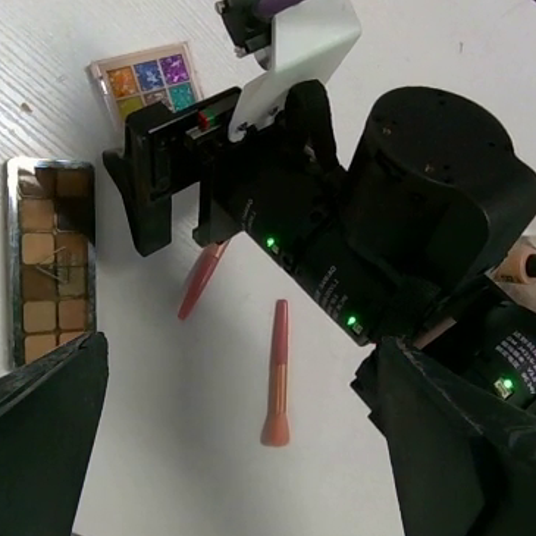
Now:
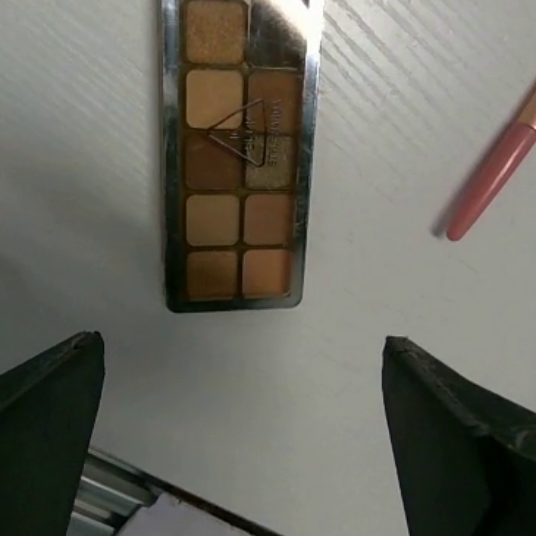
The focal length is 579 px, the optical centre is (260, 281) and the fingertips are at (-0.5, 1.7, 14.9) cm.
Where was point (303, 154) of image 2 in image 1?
[90, 275]
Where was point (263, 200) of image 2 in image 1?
[69, 303]
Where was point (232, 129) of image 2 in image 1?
[49, 264]
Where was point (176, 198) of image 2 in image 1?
[18, 304]
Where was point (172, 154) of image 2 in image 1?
[15, 278]
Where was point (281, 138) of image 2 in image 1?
[77, 268]
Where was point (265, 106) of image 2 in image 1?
[67, 251]
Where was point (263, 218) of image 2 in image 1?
[70, 313]
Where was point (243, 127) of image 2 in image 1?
[55, 262]
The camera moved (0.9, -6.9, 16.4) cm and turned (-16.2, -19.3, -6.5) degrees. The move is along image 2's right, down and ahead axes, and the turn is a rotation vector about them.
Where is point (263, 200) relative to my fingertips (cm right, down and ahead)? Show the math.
Same point in image 1: (69, 303)
Lens distortion: small
Without the rotation = (69, 303) rotated by (16.2, 19.3, 6.5) degrees = (277, 128)
Parallax in y = 128 - 200 = -72 px
Pixels from centre = 128 - 281 = -153 px
Depth = (focal length · move down - pixels from centre · move ahead) / parallax = (579 · (-6.9) - (-153) · 16.4) / (-72) = (-3995.1 - (-2509.2)) / (-72) = -1485.9 / (-72) = 20.6 cm
Right of the camera = (x - centre x) · depth / focal length = (263 - 260) · 20.6 / 579 = 0.1 cm
Down from the camera = (y - centre y) · depth / focal length = (200 - 281) · 20.6 / 579 = -2.9 cm
Offset = (right, down, depth) - fingertips = (0.1, -2.9, 20.6) - (-0.5, 1.7, 14.9) = (0.6, -4.6, 5.7) cm
Between the fingers? no
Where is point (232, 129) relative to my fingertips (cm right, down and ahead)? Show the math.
Same point in image 1: (49, 264)
Lens distortion: small
Without the rotation = (49, 264) rotated by (16.2, 19.3, 6.5) degrees = (261, 86)
Parallax in y = 86 - 129 = -43 px
Pixels from centre = 86 - 281 = -195 px
Depth = (focal length · move down - pixels from centre · move ahead) / parallax = (579 · (-6.9) - (-195) · 16.4) / (-43) = (-3995.1 - (-3198)) / (-43) = -797.1 / (-43) = 18.5 cm
Right of the camera = (x - centre x) · depth / focal length = (232 - 260) · 18.5 / 579 = -0.9 cm
Down from the camera = (y - centre y) · depth / focal length = (129 - 281) · 18.5 / 579 = -4.9 cm
Offset = (right, down, depth) - fingertips = (-0.9, -4.9, 18.5) - (-0.5, 1.7, 14.9) = (-0.4, -6.6, 3.6) cm
Between the fingers? no
